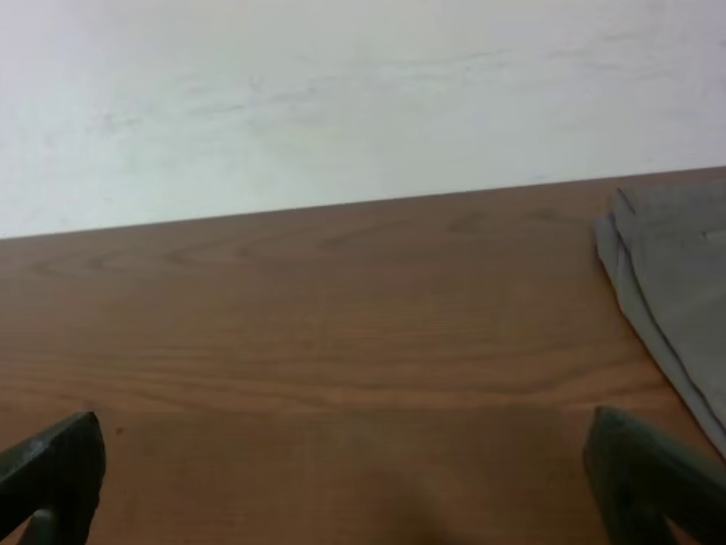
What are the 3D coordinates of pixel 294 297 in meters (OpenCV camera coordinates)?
(-0.064, 0.023, 0.455)

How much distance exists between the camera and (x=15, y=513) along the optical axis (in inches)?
2.87

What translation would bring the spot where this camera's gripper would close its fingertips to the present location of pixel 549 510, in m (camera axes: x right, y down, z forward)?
(0.099, 0.087, 0.158)

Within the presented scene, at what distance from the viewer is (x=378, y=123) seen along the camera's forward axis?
21.84 inches

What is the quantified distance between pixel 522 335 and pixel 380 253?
0.586 ft

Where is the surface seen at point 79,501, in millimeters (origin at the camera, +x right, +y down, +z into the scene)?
(-53, 43, 88)

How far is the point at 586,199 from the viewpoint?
0.532 meters

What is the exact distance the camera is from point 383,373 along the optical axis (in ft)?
1.164

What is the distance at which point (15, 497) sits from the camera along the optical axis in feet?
0.239

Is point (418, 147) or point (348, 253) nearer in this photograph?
point (348, 253)

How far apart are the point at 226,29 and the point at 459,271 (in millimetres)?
357

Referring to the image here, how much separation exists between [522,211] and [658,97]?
0.580ft

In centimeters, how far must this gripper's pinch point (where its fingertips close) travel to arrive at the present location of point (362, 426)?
23.1

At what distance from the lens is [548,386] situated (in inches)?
12.69

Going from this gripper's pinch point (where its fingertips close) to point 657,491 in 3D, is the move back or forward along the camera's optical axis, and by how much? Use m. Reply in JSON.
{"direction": "back", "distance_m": 0.023}

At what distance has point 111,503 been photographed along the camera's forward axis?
0.291m

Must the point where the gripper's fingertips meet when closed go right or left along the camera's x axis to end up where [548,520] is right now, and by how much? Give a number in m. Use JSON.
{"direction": "right", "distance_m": 0.097}

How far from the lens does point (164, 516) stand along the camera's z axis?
0.279m

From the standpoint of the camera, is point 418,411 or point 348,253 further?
point 348,253

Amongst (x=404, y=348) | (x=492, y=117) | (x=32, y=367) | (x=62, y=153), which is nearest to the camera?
(x=404, y=348)

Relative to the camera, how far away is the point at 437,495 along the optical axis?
0.269 meters

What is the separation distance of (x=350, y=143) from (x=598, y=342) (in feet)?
1.138

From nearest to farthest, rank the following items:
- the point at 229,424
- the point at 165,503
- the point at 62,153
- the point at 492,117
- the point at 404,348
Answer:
the point at 165,503 → the point at 229,424 → the point at 404,348 → the point at 492,117 → the point at 62,153

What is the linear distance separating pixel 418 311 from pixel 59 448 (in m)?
0.342

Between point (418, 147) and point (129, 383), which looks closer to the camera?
point (129, 383)

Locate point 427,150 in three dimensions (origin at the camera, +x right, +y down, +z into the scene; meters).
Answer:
(0.073, -0.139, 0.565)

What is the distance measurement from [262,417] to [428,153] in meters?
0.361
